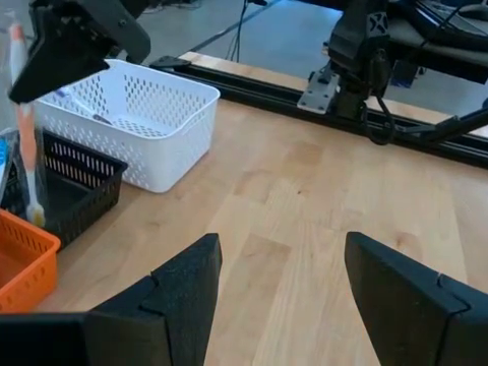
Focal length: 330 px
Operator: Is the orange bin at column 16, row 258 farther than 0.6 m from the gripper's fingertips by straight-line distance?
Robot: No
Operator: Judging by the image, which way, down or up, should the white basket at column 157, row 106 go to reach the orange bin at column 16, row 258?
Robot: Down
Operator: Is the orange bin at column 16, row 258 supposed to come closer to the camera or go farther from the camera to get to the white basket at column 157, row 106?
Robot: Farther
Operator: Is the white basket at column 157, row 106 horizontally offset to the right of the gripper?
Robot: No
